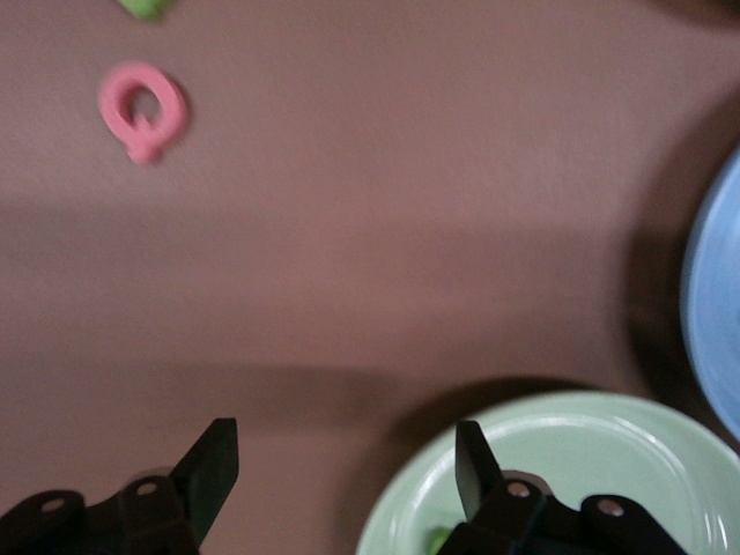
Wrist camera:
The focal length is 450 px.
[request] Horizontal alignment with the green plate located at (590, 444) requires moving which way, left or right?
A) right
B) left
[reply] A
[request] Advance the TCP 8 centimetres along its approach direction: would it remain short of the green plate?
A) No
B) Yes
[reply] A
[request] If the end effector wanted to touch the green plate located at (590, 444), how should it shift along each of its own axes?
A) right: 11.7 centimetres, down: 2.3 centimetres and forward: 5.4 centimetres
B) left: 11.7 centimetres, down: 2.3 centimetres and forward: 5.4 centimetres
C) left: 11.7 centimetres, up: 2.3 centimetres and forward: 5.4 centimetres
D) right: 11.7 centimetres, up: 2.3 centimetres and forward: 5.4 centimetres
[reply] A
